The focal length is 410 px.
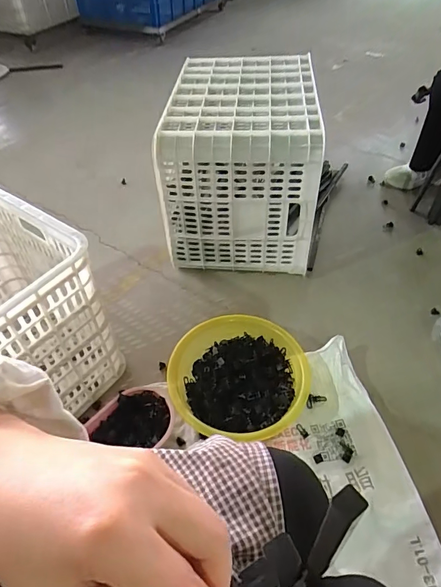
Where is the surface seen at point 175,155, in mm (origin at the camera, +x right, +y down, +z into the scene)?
(-103, -317, 930)

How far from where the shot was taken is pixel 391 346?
1.056 meters

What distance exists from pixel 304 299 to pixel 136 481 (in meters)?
1.009

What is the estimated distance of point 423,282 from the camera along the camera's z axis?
3.864 feet

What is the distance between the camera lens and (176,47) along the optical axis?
7.891 ft

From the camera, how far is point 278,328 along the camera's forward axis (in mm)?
952

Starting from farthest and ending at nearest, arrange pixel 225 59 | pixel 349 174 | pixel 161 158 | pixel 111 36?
pixel 111 36 → pixel 349 174 → pixel 225 59 → pixel 161 158

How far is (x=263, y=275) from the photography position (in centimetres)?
118.9

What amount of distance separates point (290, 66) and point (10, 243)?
3.184ft

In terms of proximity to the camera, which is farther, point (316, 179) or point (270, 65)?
point (270, 65)

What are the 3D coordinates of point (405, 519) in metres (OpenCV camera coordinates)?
(0.338, 0.413, 0.741)

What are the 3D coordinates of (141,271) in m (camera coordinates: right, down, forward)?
(-0.241, -0.066, 1.241)

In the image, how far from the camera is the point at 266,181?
970 mm

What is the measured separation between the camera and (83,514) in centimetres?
16.0

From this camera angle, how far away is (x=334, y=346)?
0.941m

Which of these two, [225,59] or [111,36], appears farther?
[111,36]

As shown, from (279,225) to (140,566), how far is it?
0.966 metres

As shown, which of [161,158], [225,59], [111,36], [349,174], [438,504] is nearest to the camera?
[438,504]

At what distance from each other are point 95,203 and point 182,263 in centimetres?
62.3

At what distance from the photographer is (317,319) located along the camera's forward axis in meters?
1.109

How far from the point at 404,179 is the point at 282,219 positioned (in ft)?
2.433

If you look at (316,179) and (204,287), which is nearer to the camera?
(316,179)

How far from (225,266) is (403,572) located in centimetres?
80.3
